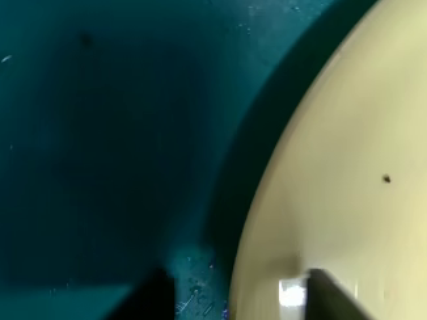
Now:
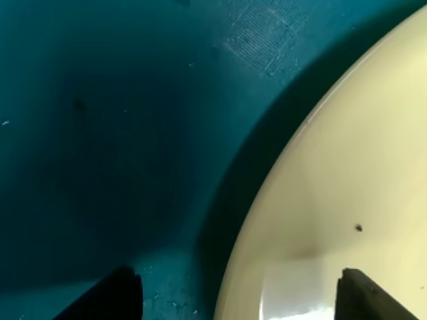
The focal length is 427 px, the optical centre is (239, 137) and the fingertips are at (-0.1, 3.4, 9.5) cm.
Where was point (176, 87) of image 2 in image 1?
[192, 21]
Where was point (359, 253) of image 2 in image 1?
[386, 208]
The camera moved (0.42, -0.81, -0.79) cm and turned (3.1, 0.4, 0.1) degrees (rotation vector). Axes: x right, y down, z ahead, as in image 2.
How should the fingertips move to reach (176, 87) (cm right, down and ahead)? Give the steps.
Same point in image 1: (192, 21)
Lens distortion: small
Without the rotation = (192, 21) rotated by (-3.1, -0.4, -0.1) degrees = (189, 45)
Shift in y = 45 − 87 = -42 px
Pixels from centre = 45 − 137 = -92 px
Depth = (focal length × move down − pixels from centre × move ahead) ÷ shift = (427 × (-0.81) − (-92) × (-0.79)) ÷ (-42) = (-345.87 − 72.68) ÷ (-42) = -418.55 ÷ (-42) = 10.0 cm
Right of the camera = (x − centre x) × depth ÷ focal length = (176 − 239) × 10.0 ÷ 427 = -1.5 cm
Down from the camera = (y − centre y) × depth ÷ focal length = (87 − 137) × 10.0 ÷ 427 = -1.2 cm
Offset = (right, down, depth) − fingertips = (-1.5, -1.2, 10.0) − (-0.1, 3.4, 9.5) = (-1.4, -4.6, 0.5) cm
Between the fingers? no
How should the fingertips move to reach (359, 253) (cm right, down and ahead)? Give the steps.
Same point in image 1: (386, 208)
Lens distortion: small
Without the rotation = (386, 208) rotated by (-3.1, -0.4, -0.1) degrees = (384, 232)
Shift in x = 384 − 359 = 25 px
Pixels from centre = 384 − 239 = 145 px
Depth = (focal length × move right − pixels from centre × move ahead) ÷ shift = (427 × 0.42 − 145 × (-0.79)) ÷ 25 = (179.34 − (-114.55)) ÷ 25 = 293.89 ÷ 25 = 11.8 cm
Right of the camera = (x − centre x) × depth ÷ focal length = (359 − 239) × 11.8 ÷ 427 = 3.3 cm
Down from the camera = (y − centre y) × depth ÷ focal length = (253 − 137) × 11.8 ÷ 427 = 3.2 cm
Offset = (right, down, depth) − fingertips = (3.3, 3.2, 11.8) − (-0.1, 3.4, 9.5) = (3.4, -0.2, 2.3) cm
Between the fingers? no
